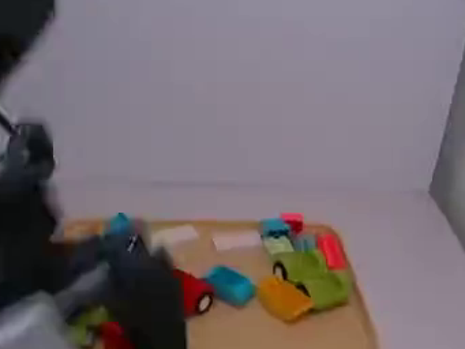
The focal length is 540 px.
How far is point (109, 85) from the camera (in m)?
0.78
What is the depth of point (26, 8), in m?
0.17
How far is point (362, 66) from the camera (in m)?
0.77
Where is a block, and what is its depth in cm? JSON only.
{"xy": [280, 296], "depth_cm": 59.6}
